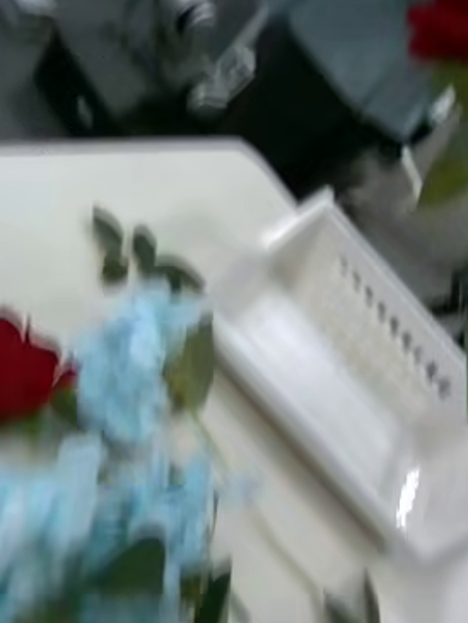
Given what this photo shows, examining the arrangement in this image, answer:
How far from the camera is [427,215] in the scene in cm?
227.8

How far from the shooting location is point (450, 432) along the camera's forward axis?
2.830ft

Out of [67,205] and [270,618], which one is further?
[67,205]

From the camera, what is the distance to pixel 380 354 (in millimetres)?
876

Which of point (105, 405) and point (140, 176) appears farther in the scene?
point (140, 176)

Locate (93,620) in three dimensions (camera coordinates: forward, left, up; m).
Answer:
(0.370, 0.082, -0.181)

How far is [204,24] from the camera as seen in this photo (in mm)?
2068

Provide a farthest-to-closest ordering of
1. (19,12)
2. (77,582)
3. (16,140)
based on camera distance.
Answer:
(19,12) > (16,140) > (77,582)

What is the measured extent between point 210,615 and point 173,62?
217.6cm

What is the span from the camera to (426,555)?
2.151 feet

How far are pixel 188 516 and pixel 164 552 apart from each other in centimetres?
9.0

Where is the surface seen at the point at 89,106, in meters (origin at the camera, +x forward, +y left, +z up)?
(2.230, 0.474, 0.667)

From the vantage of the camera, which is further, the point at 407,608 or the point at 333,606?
the point at 407,608

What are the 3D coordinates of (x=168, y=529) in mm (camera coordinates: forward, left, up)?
(368, 37, -124)

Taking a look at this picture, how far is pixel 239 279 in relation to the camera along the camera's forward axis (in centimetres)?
65.0

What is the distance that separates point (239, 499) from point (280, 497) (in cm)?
8.1

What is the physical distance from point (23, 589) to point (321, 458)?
0.403m

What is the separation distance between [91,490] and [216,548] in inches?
8.69

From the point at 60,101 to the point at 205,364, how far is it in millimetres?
1944

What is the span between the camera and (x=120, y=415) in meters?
0.481

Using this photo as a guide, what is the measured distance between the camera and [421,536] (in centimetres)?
69.8

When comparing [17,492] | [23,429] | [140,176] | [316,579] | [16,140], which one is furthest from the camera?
[16,140]

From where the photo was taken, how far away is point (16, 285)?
556 mm
